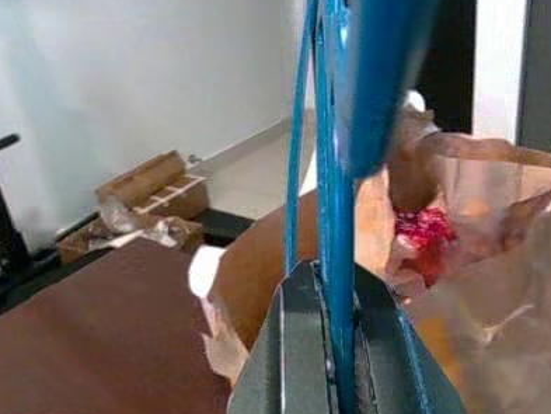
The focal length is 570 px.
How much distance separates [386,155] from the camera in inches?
2.41

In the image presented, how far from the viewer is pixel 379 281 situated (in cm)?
9.1

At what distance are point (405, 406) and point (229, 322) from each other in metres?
0.207

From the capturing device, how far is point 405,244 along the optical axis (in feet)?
0.933

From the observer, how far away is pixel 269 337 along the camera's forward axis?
87 mm

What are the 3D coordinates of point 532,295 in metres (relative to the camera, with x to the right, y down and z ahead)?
(0.106, 0.036, 0.238)

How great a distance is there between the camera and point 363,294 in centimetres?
8.8

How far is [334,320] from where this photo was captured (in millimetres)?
82

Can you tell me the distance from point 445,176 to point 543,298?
8.8cm

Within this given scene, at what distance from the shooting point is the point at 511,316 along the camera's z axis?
23.2 centimetres

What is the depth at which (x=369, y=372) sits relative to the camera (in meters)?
0.075

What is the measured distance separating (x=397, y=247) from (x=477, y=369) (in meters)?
0.072

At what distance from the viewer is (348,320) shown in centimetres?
8.2

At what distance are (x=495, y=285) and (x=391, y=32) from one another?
7.94 inches

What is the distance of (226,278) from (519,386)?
139 millimetres

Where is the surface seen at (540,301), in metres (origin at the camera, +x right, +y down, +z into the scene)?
(0.111, 0.039, 0.240)

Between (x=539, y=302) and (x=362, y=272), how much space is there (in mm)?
177

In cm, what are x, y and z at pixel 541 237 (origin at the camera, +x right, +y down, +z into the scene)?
(11.2, 1.3, 24.0)
